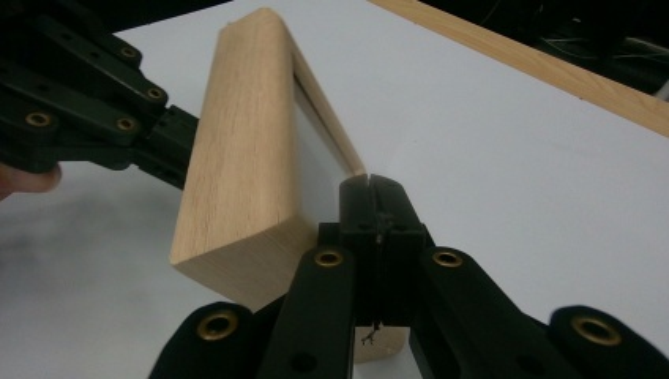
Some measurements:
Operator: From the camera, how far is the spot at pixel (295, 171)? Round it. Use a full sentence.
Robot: The camera sees the spot at pixel (295, 171) at a depth of 8 cm.
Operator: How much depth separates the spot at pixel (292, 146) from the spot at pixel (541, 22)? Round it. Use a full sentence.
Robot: Subtracting the depth of the spot at pixel (292, 146) from that of the spot at pixel (541, 22) gives 149 cm.
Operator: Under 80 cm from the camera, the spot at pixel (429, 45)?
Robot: yes
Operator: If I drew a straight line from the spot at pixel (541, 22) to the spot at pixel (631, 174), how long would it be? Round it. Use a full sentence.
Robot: From the spot at pixel (541, 22) to the spot at pixel (631, 174) it is 170 cm.
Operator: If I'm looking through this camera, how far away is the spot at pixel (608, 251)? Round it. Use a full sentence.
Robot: The camera depth at the spot at pixel (608, 251) is 21 cm.
